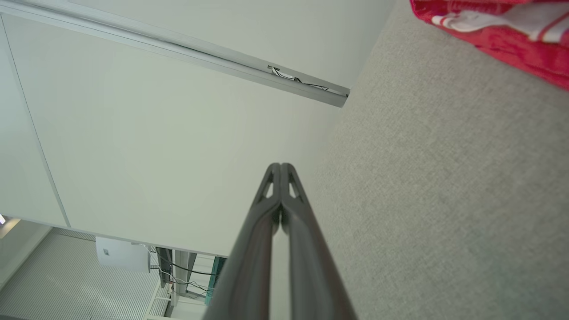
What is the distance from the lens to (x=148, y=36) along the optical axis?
585mm

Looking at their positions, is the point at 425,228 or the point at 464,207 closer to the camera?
the point at 464,207

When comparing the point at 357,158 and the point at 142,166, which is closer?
the point at 357,158

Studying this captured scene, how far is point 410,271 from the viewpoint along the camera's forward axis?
0.550ft

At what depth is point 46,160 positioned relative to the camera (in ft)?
2.73

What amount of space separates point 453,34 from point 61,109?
103.6 centimetres

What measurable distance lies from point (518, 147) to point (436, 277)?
0.10 m

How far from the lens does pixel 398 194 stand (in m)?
0.20

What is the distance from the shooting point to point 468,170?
143 millimetres

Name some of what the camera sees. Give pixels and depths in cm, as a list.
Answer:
- garment (502, 30): 12.7 cm

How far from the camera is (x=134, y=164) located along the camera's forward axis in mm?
840

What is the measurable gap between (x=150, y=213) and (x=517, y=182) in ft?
3.96

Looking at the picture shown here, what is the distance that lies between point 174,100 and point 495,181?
75.6cm

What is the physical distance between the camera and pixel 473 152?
0.14m

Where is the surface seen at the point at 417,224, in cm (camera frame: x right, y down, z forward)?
(10.6, 5.4, 17.1)

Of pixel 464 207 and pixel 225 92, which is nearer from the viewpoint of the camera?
pixel 464 207

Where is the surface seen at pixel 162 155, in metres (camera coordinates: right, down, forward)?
(-0.461, -0.005, 0.813)

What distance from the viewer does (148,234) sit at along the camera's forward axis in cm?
112.0
